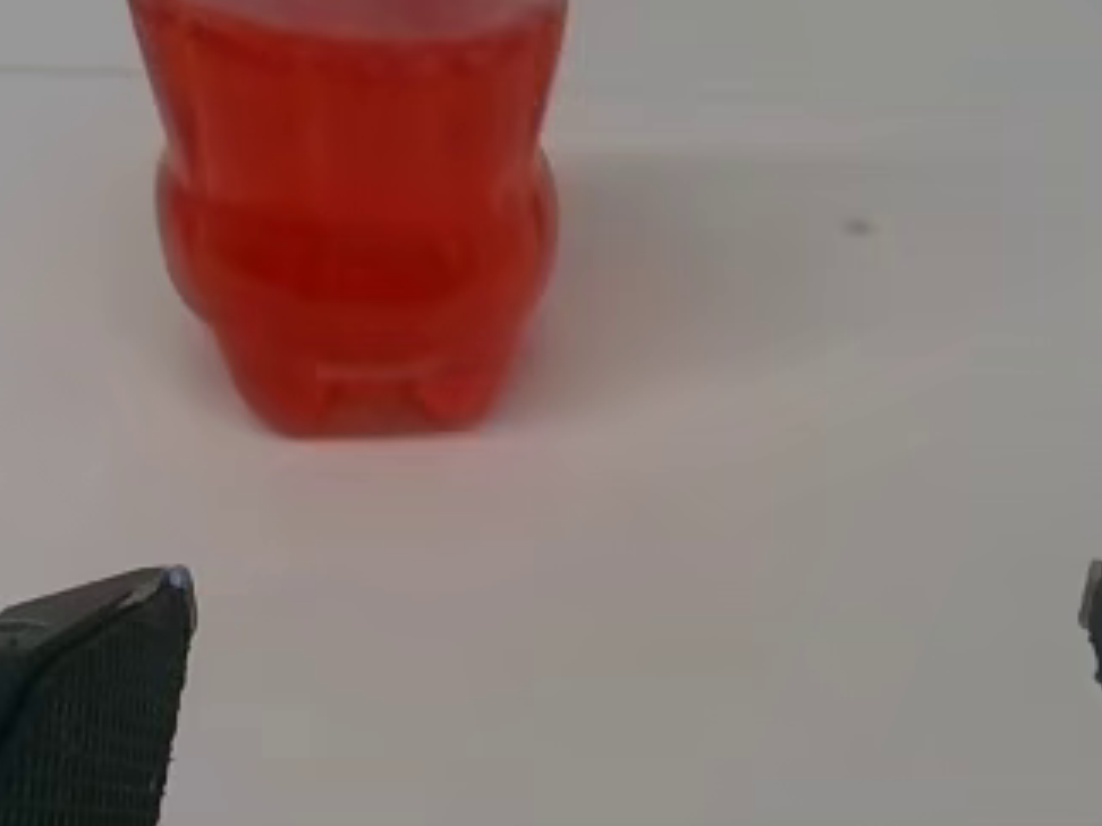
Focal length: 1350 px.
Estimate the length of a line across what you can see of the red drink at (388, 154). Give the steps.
Real size ≈ 5.2 cm
Edges: (168, 154), (539, 154)
Apparent size = 539 − 168 = 371 px
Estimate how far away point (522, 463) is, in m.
0.21
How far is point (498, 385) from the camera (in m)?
0.22
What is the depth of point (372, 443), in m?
0.21
